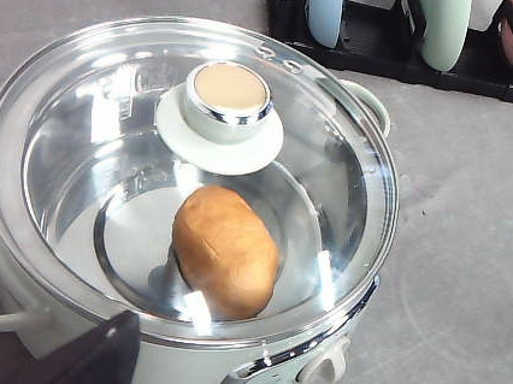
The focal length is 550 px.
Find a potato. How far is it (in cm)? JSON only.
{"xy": [224, 247], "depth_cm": 33.9}
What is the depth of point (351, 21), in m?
0.702
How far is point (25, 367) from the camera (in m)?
0.096
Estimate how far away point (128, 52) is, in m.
0.372
